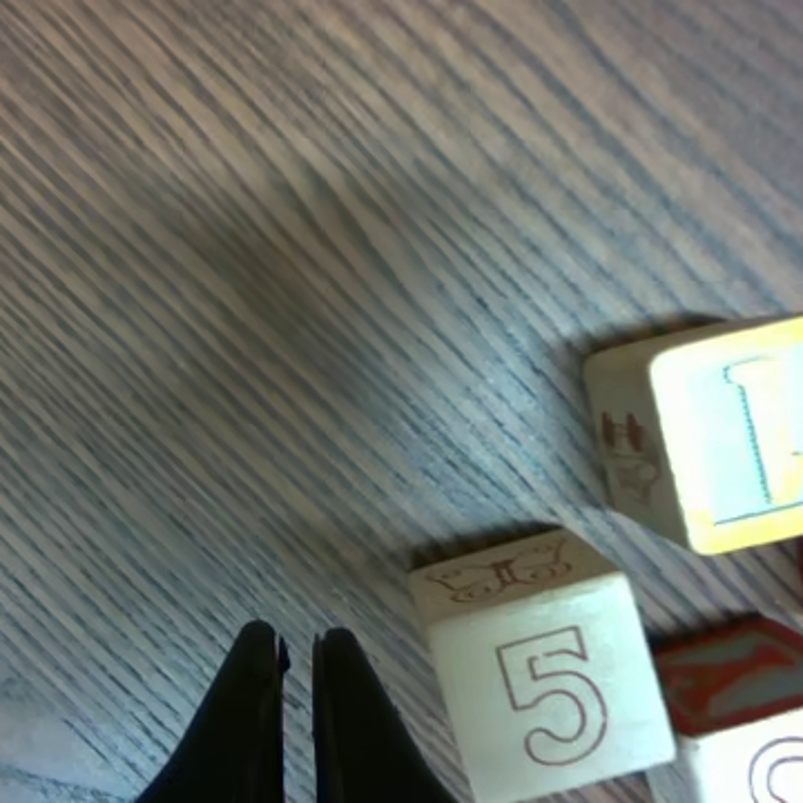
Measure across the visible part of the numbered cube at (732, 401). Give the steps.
Actual span ≈ 3.1 cm
Edge pixels: (716, 326), (764, 542)
Apparent span = √((764 − 716)² + (542 − 326)²) = 221 px
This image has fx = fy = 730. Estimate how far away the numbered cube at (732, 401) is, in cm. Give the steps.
Distance = focal length × actual span ÷ apparent span = 730 × 3.1 ÷ 221 = 10.2 cm
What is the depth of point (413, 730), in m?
0.135
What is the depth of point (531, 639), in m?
0.103
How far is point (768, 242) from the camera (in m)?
0.129
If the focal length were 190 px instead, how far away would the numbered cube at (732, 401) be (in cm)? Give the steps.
Distance = focal length × actual span ÷ apparent span = 190 × 3.1 ÷ 221 = 2.7 cm
